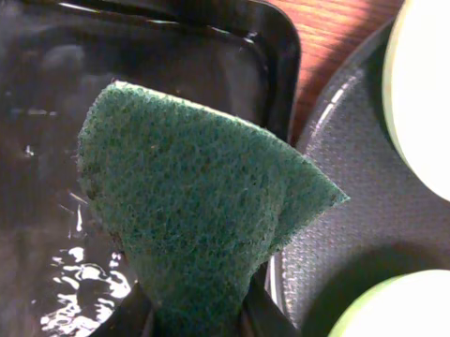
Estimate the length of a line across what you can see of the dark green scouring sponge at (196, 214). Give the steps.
Real size ≈ 5.6 cm
Edge pixels: (86, 121), (258, 266)
Size in pixels = √((258 − 86)² + (266 − 121)²) = 225 px
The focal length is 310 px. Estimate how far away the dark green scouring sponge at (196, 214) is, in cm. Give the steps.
Depth = focal length × real size ÷ size in pixels = 310 × 5.6 ÷ 225 = 7.7 cm
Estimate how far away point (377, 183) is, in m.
0.212
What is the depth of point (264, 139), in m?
0.074
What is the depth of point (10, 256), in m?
0.179
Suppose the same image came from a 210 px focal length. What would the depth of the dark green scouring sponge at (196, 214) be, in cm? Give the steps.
Depth = focal length × real size ÷ size in pixels = 210 × 5.6 ÷ 225 = 5.2 cm
